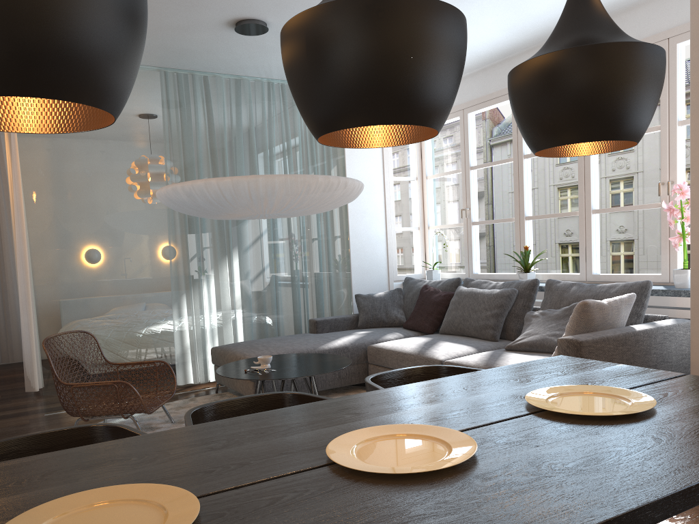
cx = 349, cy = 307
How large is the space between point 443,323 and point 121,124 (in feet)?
10.2

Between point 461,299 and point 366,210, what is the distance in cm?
171

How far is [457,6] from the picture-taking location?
413 centimetres

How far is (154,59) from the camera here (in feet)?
16.0

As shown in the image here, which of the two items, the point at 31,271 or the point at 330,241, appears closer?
the point at 31,271

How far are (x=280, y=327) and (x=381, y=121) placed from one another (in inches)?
182

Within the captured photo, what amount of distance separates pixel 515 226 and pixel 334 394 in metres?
2.21

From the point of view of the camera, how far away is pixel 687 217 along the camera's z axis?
3853 mm

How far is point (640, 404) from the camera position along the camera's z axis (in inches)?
66.5

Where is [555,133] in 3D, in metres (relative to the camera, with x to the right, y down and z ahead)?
(0.55, -0.46, 1.60)

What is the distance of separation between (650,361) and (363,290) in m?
3.25

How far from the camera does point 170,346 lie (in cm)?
523

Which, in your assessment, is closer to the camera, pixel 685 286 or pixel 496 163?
pixel 685 286

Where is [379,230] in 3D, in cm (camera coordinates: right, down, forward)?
(31, -79, 625)

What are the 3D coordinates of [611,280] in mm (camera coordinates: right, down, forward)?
(1996, -208, 4602)

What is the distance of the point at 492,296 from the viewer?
4.64 meters

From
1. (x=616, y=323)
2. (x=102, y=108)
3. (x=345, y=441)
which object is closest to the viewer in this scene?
(x=102, y=108)

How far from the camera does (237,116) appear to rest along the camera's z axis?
542cm

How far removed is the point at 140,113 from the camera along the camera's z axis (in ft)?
16.4

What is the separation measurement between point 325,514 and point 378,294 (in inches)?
185

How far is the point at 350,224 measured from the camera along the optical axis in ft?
19.9

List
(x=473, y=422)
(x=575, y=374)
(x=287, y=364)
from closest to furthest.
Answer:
(x=473, y=422) → (x=575, y=374) → (x=287, y=364)

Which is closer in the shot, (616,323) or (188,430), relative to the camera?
(188,430)
